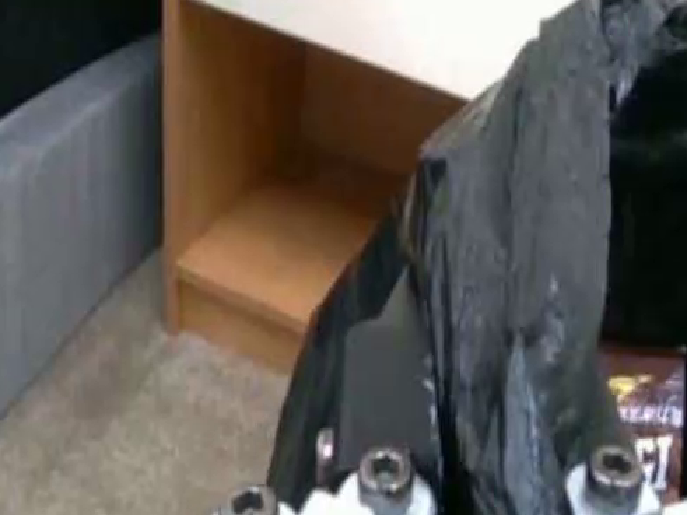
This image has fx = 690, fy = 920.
In this image, the depth of the point at [41, 357] is roughly 25.5 inches.
In this image, the depth of the point at [451, 477] is roughly 3.9 inches.
In this image, the depth of the point at [473, 389] is roughly 4.0 inches.
In this image, the depth of the point at [686, 195] is roughly 7.3 inches.
In this image, the depth of the point at [578, 412] is roughly 3.9 inches.
In this image, the depth of the point at [202, 49] is roughly 25.6 inches.
Measured from the camera, the point at [137, 342] is 28.2 inches away.
